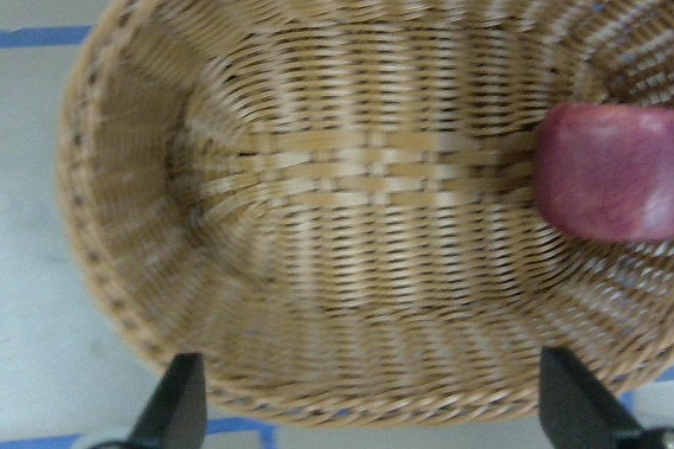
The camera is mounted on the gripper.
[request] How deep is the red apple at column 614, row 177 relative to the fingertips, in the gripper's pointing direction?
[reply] 11 centimetres
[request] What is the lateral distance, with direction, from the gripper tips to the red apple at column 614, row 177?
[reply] 12 centimetres to the right
